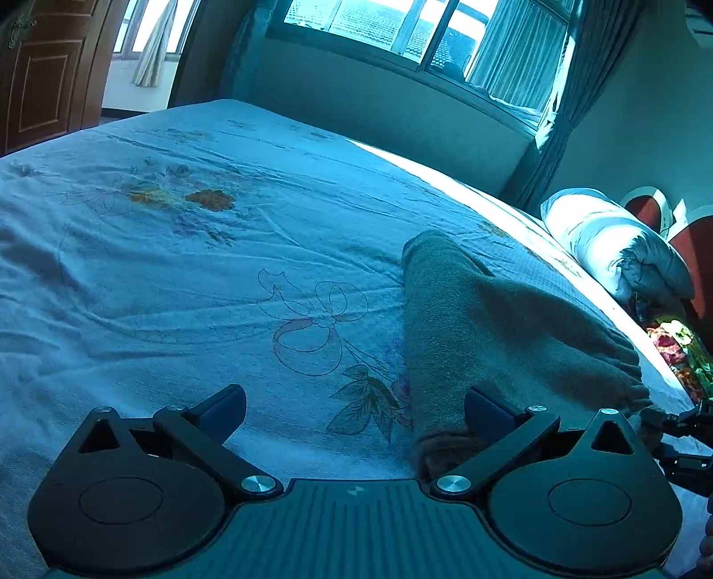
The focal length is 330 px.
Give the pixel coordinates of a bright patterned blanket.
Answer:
(678,352)

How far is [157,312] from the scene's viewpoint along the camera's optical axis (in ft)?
0.621

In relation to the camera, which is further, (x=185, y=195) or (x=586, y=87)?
(x=586, y=87)

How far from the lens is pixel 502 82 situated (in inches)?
79.22

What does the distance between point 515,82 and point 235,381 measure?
2.911 metres

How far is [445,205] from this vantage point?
70.5 centimetres

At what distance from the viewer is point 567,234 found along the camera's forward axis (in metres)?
0.994

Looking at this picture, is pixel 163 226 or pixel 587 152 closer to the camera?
pixel 163 226

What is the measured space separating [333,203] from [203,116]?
0.562 meters

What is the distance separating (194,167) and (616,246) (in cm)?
104.6

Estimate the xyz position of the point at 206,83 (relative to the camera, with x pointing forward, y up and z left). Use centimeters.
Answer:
(127.9, 114.8, 76.5)

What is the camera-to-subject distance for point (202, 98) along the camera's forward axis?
131.9 cm

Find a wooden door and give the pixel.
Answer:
(40, 67)

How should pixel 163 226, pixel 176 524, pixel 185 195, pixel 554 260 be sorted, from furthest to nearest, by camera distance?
pixel 554 260
pixel 185 195
pixel 163 226
pixel 176 524

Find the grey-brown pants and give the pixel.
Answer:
(490,321)

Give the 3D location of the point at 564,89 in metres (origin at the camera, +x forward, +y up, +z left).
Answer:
(1.263, 1.213, -1.139)

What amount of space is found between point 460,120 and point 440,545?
6.224ft

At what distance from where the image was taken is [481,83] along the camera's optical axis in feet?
6.747

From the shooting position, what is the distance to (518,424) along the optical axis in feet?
0.310

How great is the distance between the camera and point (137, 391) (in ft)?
0.460

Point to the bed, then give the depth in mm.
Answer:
(178, 267), 234 mm

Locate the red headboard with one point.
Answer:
(695,241)

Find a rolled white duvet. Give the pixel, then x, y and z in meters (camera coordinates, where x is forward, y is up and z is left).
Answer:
(615, 250), at (0.740, 0.173, -0.748)
